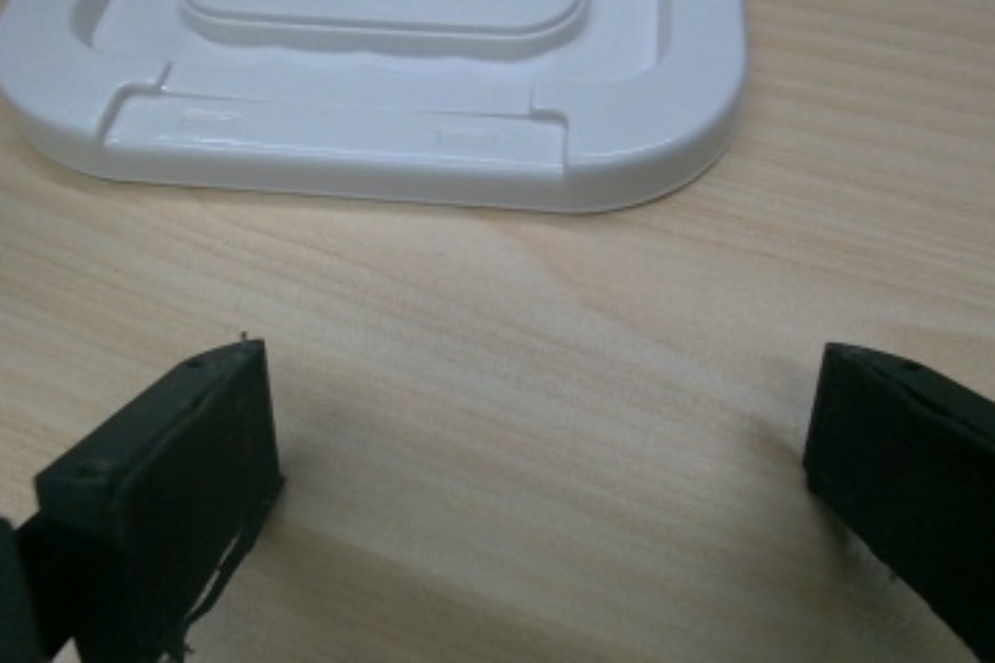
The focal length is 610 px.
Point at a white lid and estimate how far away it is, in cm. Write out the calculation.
Location: (536, 101)
Endpoints: (12, 103), (737, 103)
Size in pixels = 737 - 12 = 725 px
Actual size ~ 14.7 cm
Distance = focal length * actual size / size in pixels = 610 * 14.7 / 725 = 12.4 cm
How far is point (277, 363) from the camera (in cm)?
11.0
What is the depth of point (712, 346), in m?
0.110
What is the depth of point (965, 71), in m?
0.144
